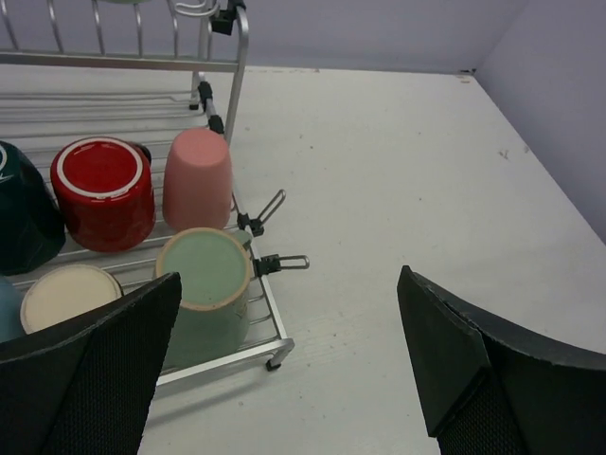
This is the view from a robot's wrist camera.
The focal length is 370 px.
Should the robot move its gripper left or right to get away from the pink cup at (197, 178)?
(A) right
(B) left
(A) right
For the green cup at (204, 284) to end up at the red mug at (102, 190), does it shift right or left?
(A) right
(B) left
(B) left
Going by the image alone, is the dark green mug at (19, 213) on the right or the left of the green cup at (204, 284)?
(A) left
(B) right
(A) left
